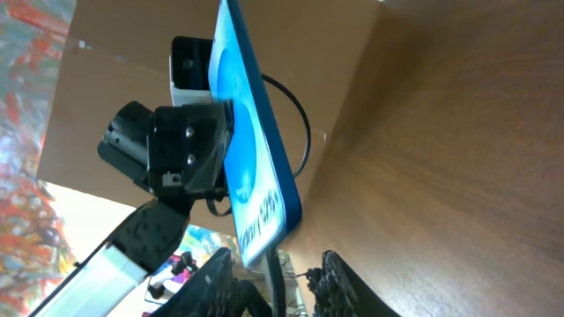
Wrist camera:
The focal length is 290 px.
depth from camera for the surface at (278, 15)
Report lengths in millimetres. Answer in a sentence.
Answer:
The depth is 797 millimeters.
From this vantage point, how far off is the surface at (435, 274)? Report lengths in millimetres. Tell me briefly.
Answer:
362 millimeters from the camera.
Can you tell how far the surface at (240, 118) is from the camera? Report lengths in millimetres. Answer in a sentence.
Answer:
The depth is 155 millimeters.
If you measured straight from the surface at (202, 142) to the surface at (241, 71) with a ruler, what would you get? Report lengths in millimetres. Answer in a sentence.
Answer:
It's about 74 millimeters.
